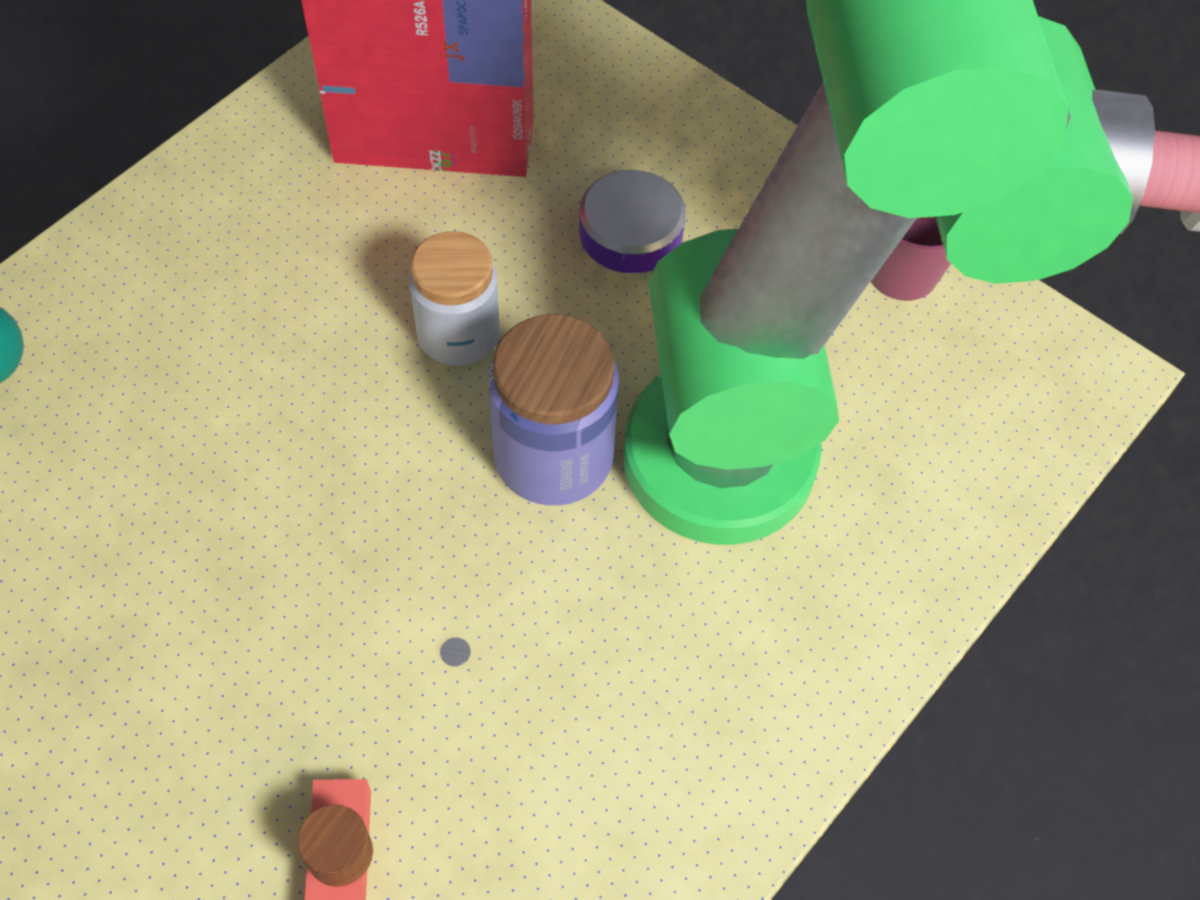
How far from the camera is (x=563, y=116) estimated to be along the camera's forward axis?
1.264 m

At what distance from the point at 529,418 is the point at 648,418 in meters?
0.129

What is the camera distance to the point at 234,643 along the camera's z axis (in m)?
1.018

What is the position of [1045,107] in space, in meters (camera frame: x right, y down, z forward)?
(0.212, -0.163, 0.701)

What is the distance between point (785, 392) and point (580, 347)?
15.7 cm

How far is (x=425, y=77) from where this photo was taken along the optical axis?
1.135m

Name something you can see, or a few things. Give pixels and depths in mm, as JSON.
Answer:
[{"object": "can", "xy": [631, 220], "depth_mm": 1166}, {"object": "coin", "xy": [455, 652], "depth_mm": 1017}]

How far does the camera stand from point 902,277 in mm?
1143

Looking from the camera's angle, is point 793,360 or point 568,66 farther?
point 568,66

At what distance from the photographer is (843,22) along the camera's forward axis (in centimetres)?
72.5

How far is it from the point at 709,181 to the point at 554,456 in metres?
0.344

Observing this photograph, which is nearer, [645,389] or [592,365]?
[592,365]

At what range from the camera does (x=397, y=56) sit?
3.666 feet

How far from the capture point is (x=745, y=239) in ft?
2.832

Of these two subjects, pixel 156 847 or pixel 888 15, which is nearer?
pixel 888 15

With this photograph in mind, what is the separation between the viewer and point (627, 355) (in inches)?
45.04

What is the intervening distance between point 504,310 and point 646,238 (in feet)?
0.412

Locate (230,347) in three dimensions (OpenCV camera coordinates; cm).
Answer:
(-28.6, -7.9, 113.8)
